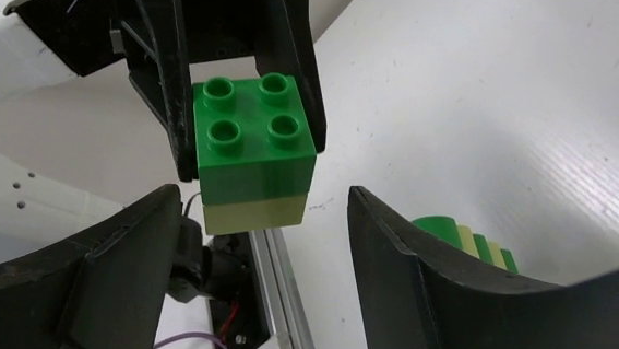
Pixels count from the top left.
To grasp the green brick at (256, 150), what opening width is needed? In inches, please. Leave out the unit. 1.2
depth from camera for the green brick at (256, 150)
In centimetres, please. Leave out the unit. 11.3
